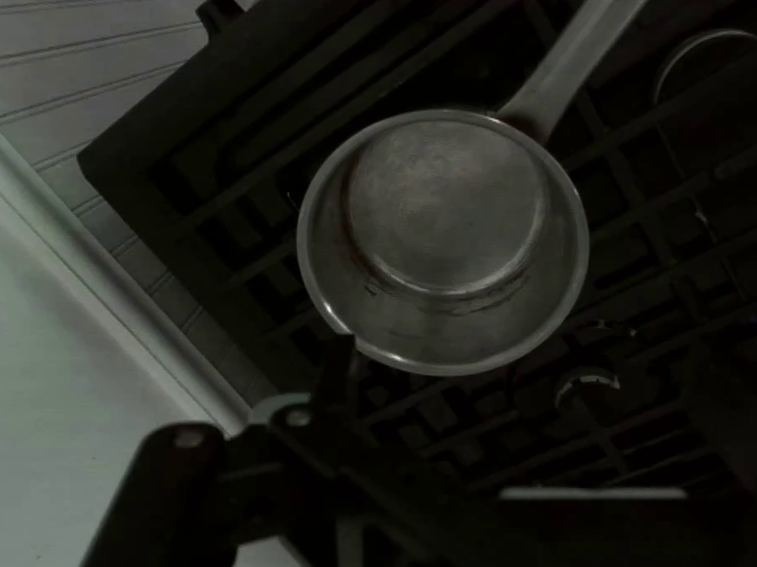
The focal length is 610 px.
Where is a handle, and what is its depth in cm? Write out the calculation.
Pixel: (534, 109)
Edges: (560, 36), (597, 63)
Size in pixels = √((597 - 560)² + (63 - 36)²) = 46 px
Real size ≈ 2.2 cm
Depth = focal length · real size / size in pixels = 610 · 2.2 / 46 = 29.2 cm
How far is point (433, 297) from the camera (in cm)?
37.8
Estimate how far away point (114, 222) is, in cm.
52.6
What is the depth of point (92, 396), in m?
0.478
